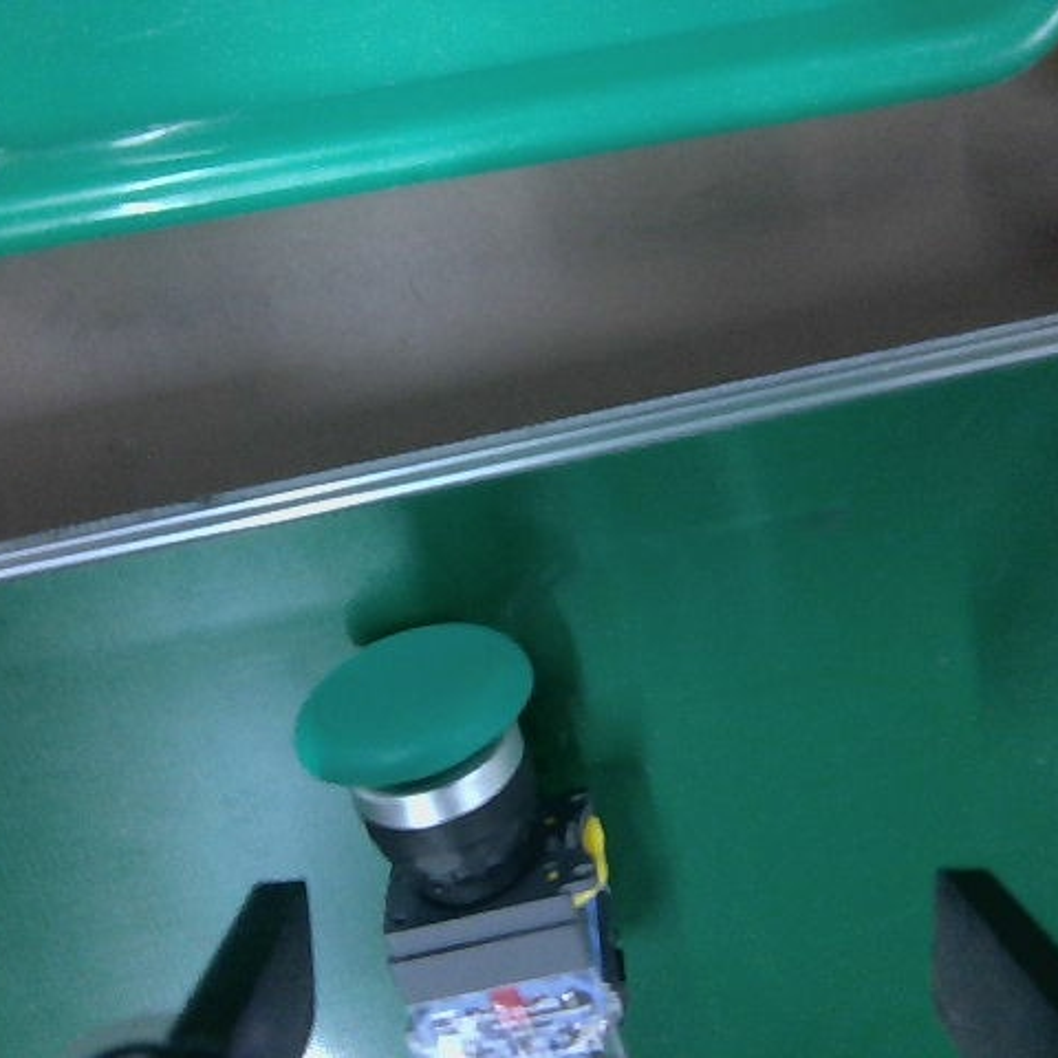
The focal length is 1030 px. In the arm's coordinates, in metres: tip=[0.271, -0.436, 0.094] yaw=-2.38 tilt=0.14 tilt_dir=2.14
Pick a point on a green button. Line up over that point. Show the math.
Green button: at (435, 693)
Going straight down, the gripper lands at: (611, 839)
Gap right in the image ≈ -0.029 m
Gap up in the image ≈ 0.029 m
Image right, in the arm's axes = (cos(yaw), sin(yaw)) = (cos(-2.38), sin(-2.38)) = (-0.724, -0.690)
Image up, in the arm's axes = (-sin(yaw), cos(yaw)) = (0.690, -0.724)
Move = gap right × image right + gap up × image up = -0.029 × (-0.724, -0.690) + 0.029 × (0.690, -0.724) = (0.041, -0.001) m
Target = tip + move = (0.271, -0.436) + (0.041, -0.001) = (0.312, -0.437) m
Length of the move = √(0.041² + (-0.001)²) = 0.041 m
Lined up to begin with (within 0.02 m)? 0.041 ≥ 0.02, so no
